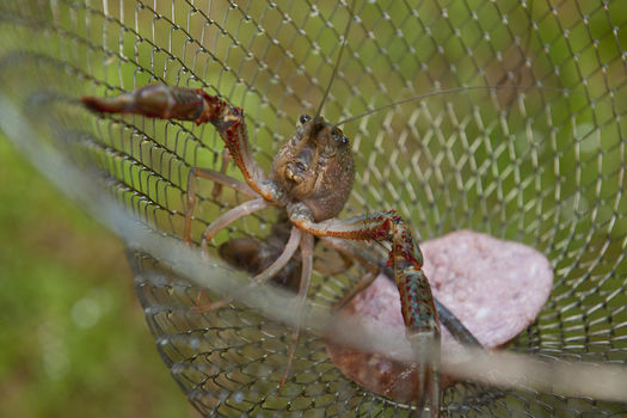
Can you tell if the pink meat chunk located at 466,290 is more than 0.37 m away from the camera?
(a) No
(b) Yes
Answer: (a) No
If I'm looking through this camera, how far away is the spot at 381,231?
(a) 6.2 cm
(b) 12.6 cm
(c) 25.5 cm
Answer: (c) 25.5 cm
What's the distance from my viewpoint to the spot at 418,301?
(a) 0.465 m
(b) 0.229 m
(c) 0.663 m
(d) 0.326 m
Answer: (b) 0.229 m
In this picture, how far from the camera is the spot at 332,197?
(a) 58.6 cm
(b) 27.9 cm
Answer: (b) 27.9 cm
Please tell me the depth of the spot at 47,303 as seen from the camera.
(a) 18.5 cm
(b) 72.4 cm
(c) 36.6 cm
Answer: (c) 36.6 cm
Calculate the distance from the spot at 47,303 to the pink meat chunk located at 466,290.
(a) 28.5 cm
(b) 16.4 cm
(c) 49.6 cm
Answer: (b) 16.4 cm
